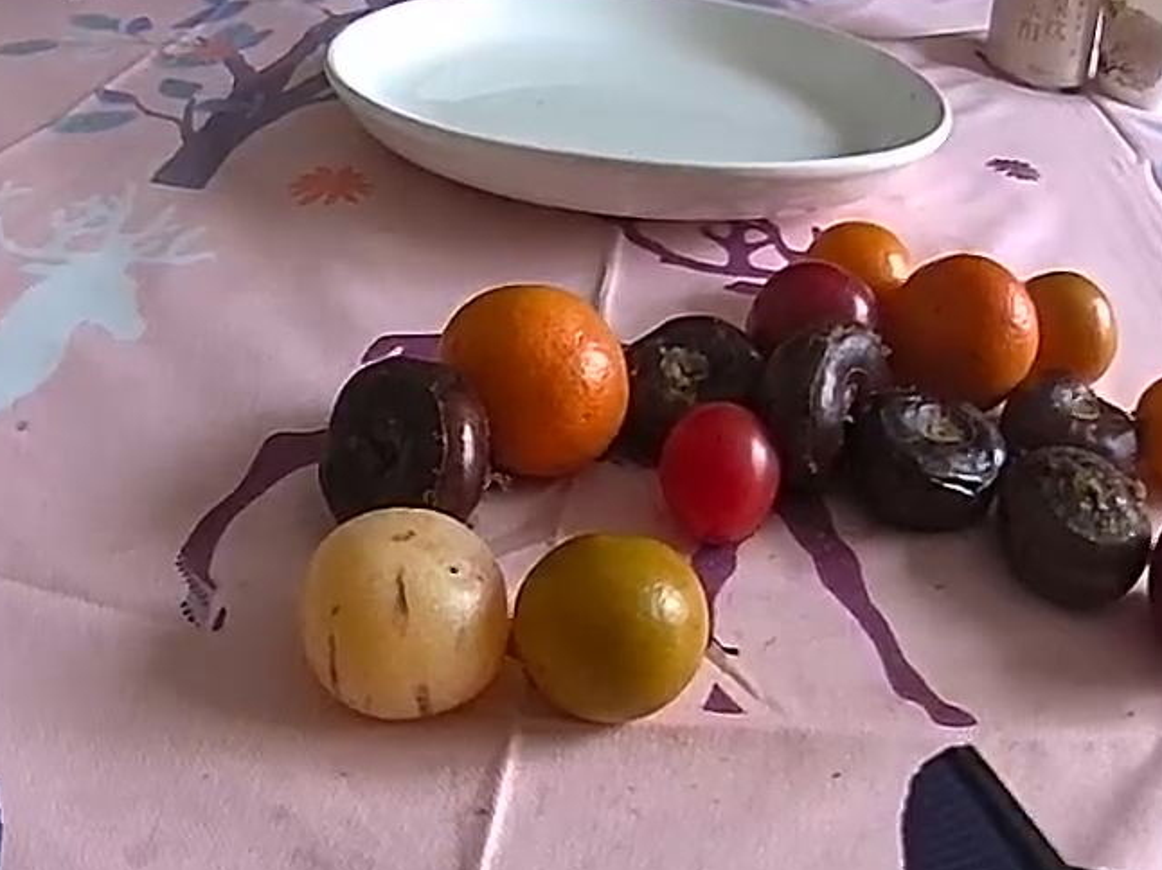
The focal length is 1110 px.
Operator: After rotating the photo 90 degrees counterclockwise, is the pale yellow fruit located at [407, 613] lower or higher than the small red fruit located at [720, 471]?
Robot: lower
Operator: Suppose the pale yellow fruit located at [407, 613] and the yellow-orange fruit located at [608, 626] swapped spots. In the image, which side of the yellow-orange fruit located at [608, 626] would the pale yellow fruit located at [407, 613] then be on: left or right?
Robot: right
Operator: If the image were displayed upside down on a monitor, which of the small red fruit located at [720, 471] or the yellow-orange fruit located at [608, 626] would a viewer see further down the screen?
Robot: the small red fruit
